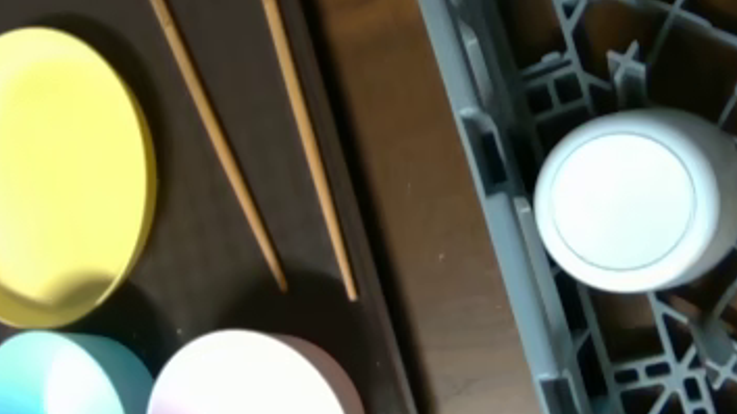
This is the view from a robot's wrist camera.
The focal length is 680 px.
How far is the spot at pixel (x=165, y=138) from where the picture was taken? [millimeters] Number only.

402

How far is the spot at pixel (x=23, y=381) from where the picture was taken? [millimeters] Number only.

412

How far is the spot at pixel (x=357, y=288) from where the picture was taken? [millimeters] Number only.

354

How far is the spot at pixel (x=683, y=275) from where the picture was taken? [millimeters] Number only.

210

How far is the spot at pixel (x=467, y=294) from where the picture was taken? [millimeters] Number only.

337

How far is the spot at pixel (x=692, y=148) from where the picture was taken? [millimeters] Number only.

205

